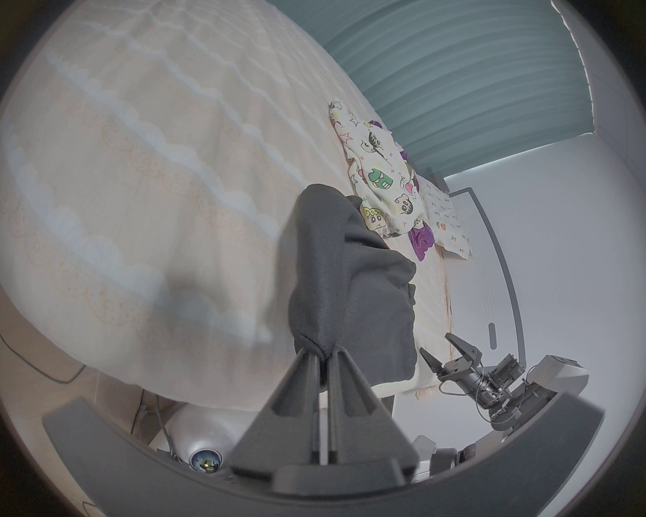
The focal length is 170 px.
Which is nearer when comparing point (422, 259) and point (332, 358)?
point (332, 358)

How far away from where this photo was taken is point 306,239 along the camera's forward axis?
12.6cm

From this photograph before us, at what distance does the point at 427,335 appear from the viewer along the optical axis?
1.510ft

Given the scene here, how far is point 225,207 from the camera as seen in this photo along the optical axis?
0.11 metres

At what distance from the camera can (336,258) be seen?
0.12m

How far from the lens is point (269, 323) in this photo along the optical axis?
0.382ft

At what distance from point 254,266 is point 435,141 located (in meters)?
1.91

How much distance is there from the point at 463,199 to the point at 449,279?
2.472 ft

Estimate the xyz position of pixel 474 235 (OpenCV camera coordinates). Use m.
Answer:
(1.122, -0.170, 1.030)

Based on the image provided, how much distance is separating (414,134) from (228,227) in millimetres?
1821

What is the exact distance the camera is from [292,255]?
147 millimetres

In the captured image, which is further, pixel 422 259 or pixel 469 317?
pixel 469 317

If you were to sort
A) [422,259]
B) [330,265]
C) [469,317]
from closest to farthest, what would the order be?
[330,265] < [422,259] < [469,317]

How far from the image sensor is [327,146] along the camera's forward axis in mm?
240

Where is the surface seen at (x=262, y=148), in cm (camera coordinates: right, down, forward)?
(-5.7, -10.6, 14.5)

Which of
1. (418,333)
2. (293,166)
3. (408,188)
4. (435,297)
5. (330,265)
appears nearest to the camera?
(330,265)

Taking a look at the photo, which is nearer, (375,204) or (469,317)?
(375,204)

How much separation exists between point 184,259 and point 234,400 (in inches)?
3.88

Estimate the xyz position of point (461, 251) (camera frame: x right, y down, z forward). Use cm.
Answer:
(93.1, -4.6, 98.0)

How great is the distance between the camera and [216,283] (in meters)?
0.10

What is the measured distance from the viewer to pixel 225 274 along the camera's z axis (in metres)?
0.10

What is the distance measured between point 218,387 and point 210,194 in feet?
0.42

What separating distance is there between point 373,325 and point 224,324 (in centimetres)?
14.8
